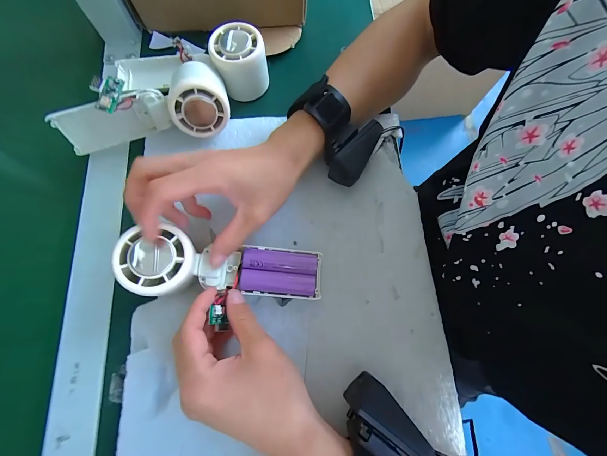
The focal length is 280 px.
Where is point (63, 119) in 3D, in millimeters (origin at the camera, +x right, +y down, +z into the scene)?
(-228, -103, 266)

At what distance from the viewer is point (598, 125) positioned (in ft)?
0.568

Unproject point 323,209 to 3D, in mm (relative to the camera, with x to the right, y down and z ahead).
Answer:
(21, -19, 287)

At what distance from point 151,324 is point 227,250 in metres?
0.105

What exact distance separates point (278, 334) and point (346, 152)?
7.03 inches

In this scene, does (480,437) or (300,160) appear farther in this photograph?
(480,437)

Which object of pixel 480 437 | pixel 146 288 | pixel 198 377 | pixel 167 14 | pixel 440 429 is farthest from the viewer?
pixel 480 437

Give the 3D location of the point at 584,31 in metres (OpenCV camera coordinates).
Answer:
(0.174, -0.122, 0.173)

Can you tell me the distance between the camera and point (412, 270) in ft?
0.892

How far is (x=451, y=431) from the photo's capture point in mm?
236

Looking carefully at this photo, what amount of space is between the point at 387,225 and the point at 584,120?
15.5 centimetres

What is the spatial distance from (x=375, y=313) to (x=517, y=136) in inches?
7.22

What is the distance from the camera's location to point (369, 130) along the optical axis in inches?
10.91

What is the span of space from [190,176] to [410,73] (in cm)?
25.5

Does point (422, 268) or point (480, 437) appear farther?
point (480, 437)

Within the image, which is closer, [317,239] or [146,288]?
[146,288]

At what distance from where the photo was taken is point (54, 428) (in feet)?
0.764

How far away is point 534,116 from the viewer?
0.205 meters

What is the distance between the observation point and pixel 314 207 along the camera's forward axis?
0.287 metres

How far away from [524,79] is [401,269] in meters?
0.175

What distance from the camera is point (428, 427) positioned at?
236 millimetres

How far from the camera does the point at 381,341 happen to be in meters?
0.251

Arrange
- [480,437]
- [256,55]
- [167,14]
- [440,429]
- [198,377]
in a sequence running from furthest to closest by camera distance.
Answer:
[480,437] > [167,14] > [256,55] > [440,429] > [198,377]
